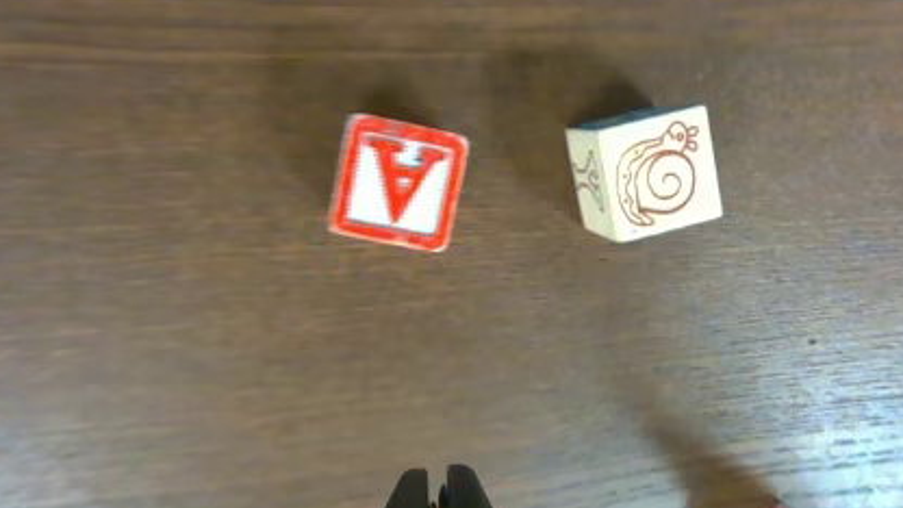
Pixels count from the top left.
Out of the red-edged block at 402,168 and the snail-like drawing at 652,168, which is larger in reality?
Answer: The red-edged block.
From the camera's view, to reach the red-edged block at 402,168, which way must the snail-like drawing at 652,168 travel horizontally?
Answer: Left.
